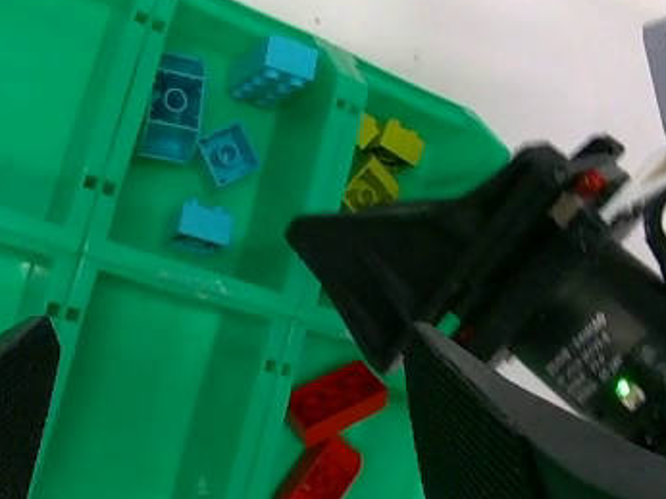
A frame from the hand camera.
Input: Guess how far the green tray @ <0, 168> is from the lens. Tell me briefly.
Output: About 42.7 centimetres.
Input: how far r the fingers from the blue lego @ <228, 151>
Answer in a sentence.
Output: I'd put it at 33.1 centimetres.
Input: Quick one: is the green tray @ <0, 168> leftward of the tool tip? (Y/N)
Output: Y
